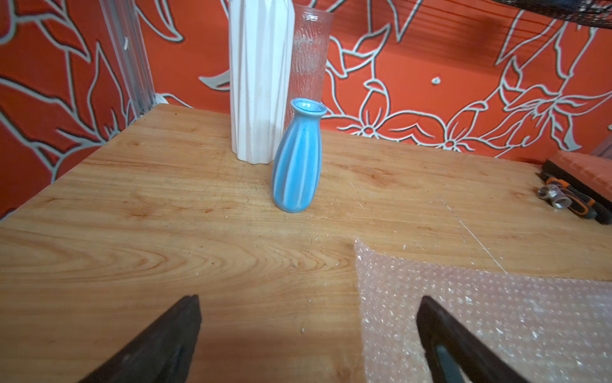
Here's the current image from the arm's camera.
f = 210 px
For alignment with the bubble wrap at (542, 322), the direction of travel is right.
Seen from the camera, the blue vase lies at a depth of 24.1 centimeters.
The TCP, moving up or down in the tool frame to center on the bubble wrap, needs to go 13.4 centimeters down.
